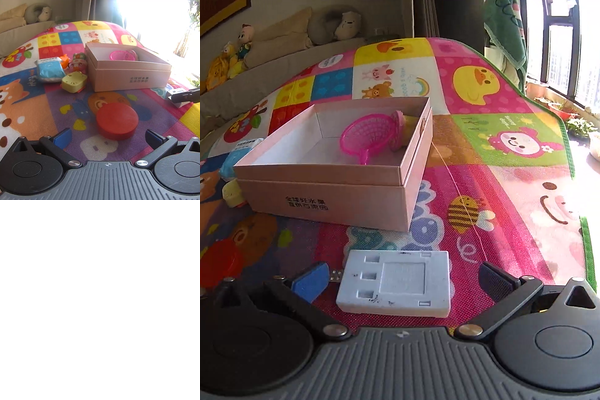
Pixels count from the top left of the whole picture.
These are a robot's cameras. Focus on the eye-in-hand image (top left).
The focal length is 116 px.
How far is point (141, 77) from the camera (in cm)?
24.6
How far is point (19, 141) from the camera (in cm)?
7.3
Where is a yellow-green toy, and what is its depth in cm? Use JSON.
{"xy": [74, 81], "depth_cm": 21.6}
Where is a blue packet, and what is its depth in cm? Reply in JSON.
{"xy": [49, 70], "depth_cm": 23.0}
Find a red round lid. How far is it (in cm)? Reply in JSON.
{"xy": [117, 121], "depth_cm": 16.1}
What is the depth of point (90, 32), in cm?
50.1
